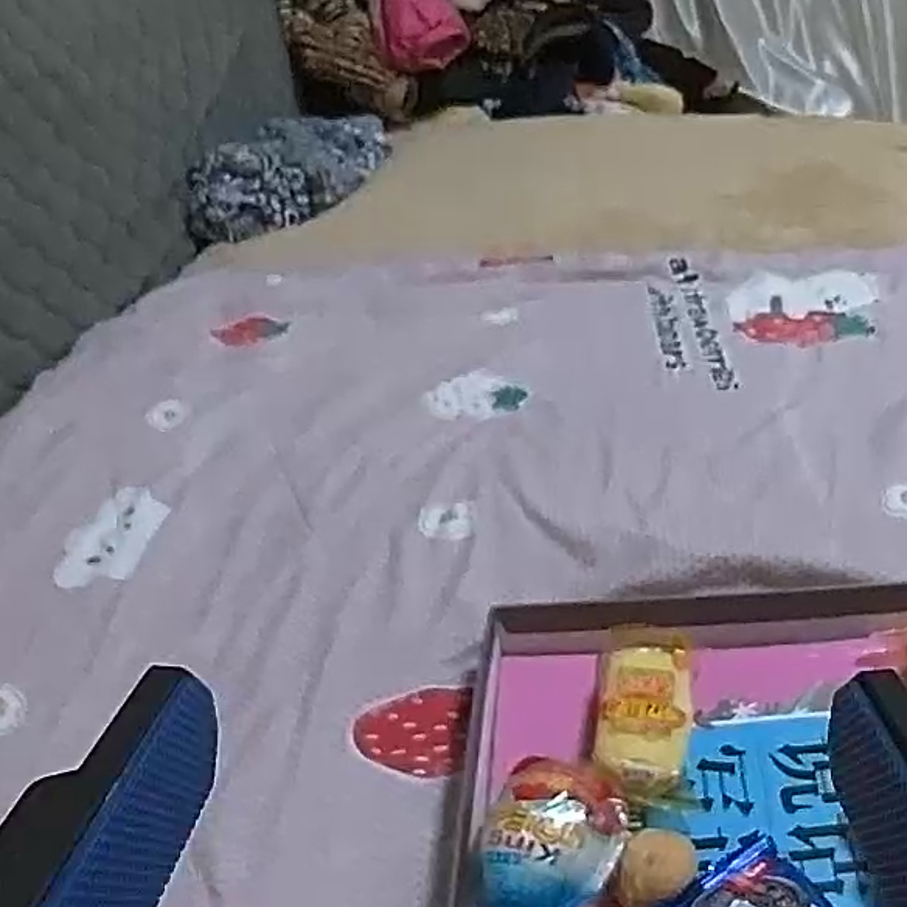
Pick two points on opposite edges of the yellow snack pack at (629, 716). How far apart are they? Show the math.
Real size ≈ 4.2 cm
Edge pixels: (596, 711), (692, 727)
Size in the image = √((692 - 596)² + (727 - 711)²) = 97 px
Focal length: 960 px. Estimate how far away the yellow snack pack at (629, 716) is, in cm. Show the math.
Distance = focal length · real size / size in the image = 960 · 4.2 / 97 = 41.6 cm
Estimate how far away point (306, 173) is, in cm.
120.3
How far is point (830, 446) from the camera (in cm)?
59.4
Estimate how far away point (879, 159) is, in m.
1.267
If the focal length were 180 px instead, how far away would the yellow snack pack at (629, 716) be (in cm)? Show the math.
Distance = focal length · real size / size in the image = 180 · 4.2 / 97 = 7.8 cm
